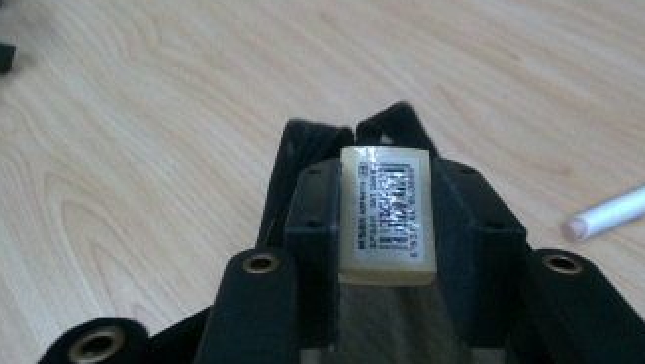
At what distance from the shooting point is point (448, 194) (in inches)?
3.53

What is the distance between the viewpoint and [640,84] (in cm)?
26.9

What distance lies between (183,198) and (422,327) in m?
0.155

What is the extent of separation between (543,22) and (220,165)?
0.253m

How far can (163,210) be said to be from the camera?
25.9 centimetres

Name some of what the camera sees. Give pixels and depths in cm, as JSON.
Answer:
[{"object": "small cream eraser", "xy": [390, 210], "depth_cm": 10.3}, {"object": "open black case", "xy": [285, 179], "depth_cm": 18.0}]

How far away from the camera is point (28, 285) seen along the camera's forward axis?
244 millimetres

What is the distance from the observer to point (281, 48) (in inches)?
12.66

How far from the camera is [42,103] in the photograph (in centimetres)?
31.9

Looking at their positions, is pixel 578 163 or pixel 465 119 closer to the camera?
pixel 578 163

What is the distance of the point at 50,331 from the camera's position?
229 millimetres

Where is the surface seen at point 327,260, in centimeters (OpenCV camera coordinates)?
(0.1, 1.4, 7.7)

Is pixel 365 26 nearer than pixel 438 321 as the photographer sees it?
No

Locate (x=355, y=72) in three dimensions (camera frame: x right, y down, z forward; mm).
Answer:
(23, -77, 301)

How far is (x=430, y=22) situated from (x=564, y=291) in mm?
295

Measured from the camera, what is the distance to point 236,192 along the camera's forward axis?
0.853ft

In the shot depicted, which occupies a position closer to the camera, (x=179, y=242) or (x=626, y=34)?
(x=179, y=242)

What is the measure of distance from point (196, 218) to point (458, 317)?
19.9cm
